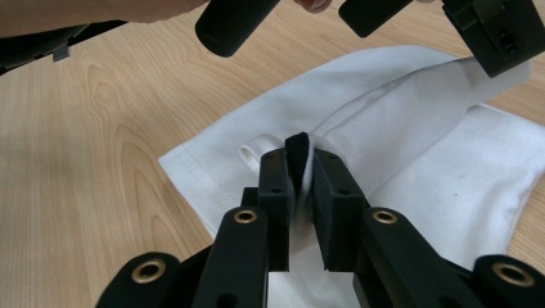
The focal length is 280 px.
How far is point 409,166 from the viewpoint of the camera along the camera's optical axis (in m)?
0.170

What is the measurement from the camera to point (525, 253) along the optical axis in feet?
0.427

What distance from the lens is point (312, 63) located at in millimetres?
269

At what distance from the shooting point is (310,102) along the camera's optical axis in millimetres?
223

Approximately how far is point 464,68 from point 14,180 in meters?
0.343

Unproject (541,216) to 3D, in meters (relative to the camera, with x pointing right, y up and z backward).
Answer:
(0.139, -0.032, -0.143)

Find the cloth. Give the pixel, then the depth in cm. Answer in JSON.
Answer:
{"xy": [436, 167], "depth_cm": 16.8}

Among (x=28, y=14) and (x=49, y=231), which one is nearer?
(x=28, y=14)

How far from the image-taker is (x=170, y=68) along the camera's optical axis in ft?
1.021

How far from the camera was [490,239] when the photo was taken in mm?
123

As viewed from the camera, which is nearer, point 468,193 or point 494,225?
point 494,225

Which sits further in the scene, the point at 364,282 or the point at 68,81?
the point at 68,81

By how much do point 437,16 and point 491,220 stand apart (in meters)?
0.246

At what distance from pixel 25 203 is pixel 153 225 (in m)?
0.118

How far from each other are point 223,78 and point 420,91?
0.608 ft

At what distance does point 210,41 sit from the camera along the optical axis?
0.440 ft

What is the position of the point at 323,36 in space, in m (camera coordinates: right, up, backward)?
(0.055, 0.126, -0.300)

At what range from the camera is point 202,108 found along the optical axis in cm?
25.2
